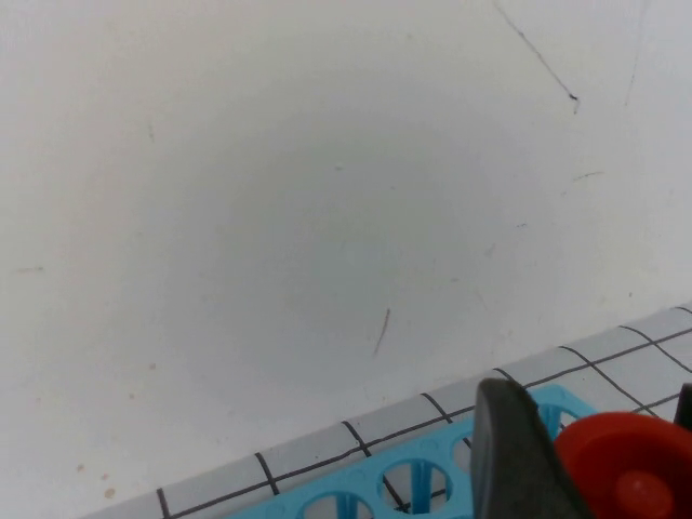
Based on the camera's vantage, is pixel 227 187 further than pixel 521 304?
No

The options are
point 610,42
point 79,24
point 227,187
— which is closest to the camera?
point 79,24

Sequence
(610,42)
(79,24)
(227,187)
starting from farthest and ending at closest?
(610,42) → (227,187) → (79,24)

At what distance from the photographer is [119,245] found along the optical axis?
0.956 ft

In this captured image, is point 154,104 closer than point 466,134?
Yes

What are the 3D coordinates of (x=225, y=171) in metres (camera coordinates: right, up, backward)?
(-0.055, 0.044, -0.299)

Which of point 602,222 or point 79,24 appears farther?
point 602,222

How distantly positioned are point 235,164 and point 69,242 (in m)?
0.078

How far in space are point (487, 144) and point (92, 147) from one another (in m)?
0.207

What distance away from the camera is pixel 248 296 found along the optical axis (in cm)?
33.4

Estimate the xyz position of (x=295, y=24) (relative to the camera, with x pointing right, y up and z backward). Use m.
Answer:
(-0.022, 0.105, -0.286)

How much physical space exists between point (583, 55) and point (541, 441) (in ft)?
1.095

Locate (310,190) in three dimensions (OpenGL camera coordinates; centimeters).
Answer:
(-1.8, 3.8, -32.6)

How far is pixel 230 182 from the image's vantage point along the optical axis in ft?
0.991

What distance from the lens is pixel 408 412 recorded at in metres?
0.432

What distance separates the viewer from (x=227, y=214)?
0.309 m

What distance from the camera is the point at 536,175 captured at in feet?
1.297

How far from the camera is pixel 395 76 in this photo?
32.2cm

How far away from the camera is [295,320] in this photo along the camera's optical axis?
1.166ft

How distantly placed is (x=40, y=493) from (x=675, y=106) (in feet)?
1.433

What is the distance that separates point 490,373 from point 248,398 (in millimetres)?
187

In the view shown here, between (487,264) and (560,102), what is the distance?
10.4cm

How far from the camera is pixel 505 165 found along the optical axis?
380mm
